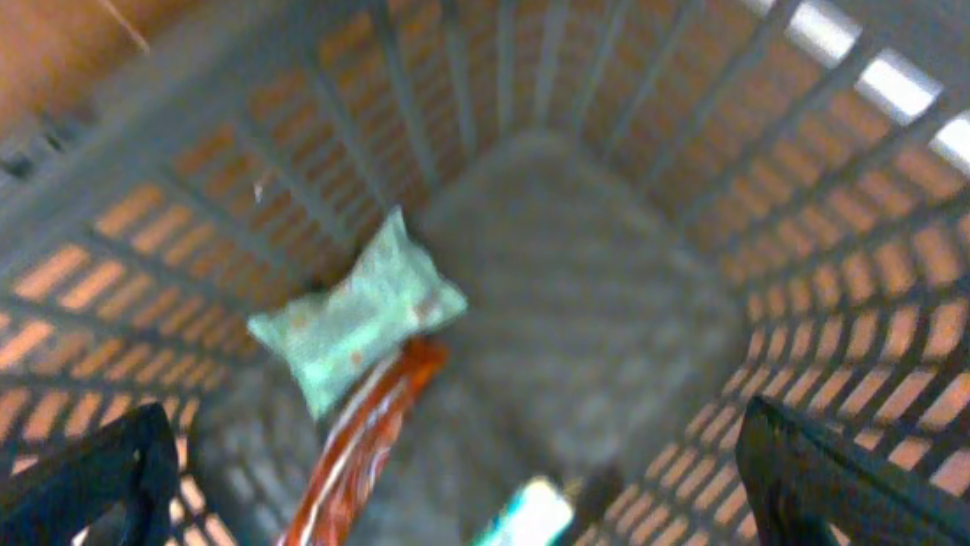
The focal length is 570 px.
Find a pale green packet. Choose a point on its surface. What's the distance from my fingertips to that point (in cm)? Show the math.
Where the fingertips would meet: at (454, 432), depth ≈ 9.5 cm
Pale green packet: at (331, 333), depth ≈ 36.2 cm
Forward = object depth - fingertip depth = 36.2 - 9.5 = 26.7 cm
Right of the fingertips ≈ -8.0 cm
Down from the fingertips ≈ 3.2 cm
Distance = sqrt(forward^2 + right^2 + down^2) = sqrt(26.7^2 + (-8.0)^2 + 3.2^2) = 28.1 cm
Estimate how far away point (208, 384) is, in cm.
37.8
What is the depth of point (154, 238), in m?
0.245
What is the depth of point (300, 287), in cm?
37.1
